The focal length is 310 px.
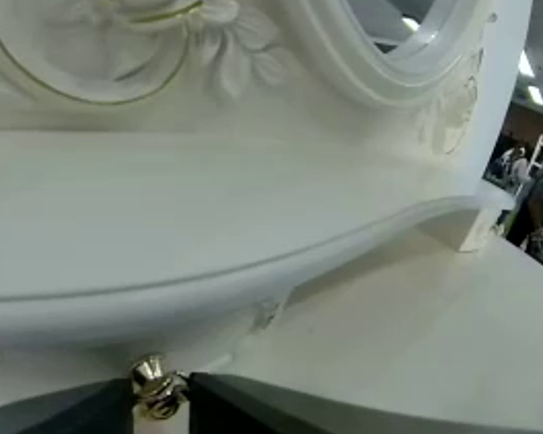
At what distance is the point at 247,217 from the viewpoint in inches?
4.67

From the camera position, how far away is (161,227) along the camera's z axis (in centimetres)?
9.3

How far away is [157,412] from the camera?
0.095 m

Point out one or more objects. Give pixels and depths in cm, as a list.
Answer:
- shelf [99,264]: 6.8 cm

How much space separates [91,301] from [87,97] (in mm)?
135

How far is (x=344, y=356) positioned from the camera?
20.3cm

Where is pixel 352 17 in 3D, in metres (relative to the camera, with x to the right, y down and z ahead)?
(0.075, -0.158, 0.244)

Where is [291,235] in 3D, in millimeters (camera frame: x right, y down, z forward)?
(7, 7, 117)

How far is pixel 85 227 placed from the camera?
0.078 metres

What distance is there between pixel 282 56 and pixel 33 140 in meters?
0.186

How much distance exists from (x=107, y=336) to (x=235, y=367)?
11.4 cm

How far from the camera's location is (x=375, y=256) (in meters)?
0.358

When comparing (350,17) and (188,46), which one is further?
(350,17)

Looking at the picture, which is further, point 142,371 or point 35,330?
point 142,371

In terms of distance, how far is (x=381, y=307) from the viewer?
0.891 ft

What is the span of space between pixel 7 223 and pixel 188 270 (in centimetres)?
5.5

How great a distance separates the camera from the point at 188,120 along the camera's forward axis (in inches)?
7.77

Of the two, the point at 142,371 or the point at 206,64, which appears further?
the point at 206,64
